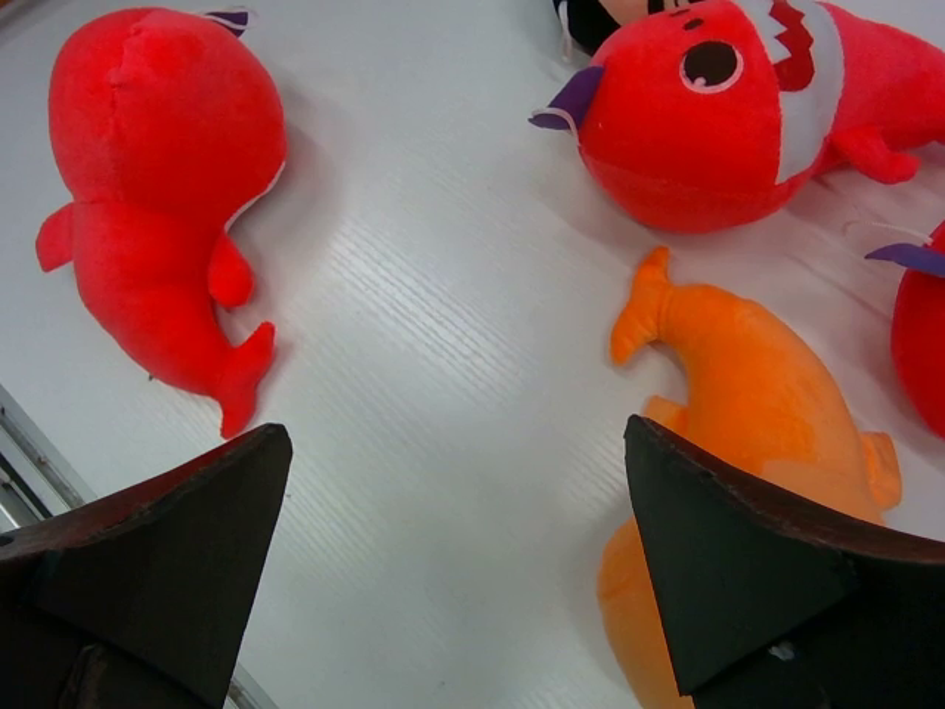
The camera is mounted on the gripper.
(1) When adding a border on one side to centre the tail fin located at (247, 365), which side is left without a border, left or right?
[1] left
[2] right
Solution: [2] right
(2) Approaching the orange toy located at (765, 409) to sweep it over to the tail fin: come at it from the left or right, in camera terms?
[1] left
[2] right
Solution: [2] right
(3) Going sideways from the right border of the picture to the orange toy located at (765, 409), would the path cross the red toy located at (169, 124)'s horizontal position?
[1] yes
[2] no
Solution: [2] no
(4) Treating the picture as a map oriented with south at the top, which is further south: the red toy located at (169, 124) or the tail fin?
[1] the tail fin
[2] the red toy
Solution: [2] the red toy
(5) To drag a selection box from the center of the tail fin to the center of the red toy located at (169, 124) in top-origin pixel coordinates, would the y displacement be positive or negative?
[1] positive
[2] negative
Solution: [2] negative
